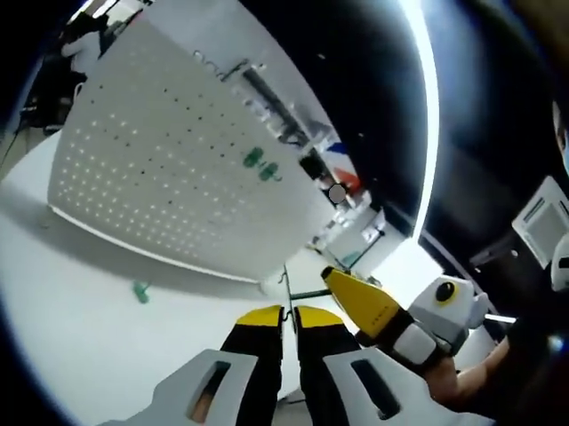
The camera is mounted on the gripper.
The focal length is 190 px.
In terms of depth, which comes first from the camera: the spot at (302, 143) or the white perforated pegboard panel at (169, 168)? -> the white perforated pegboard panel at (169, 168)
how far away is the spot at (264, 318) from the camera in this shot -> 0.09 metres
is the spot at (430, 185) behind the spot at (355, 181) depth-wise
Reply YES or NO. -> NO
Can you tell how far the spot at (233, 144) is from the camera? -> 0.30 metres
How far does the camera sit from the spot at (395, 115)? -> 2.09 metres
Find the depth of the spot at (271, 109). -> 2.57 metres
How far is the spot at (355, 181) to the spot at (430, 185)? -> 2.64 metres
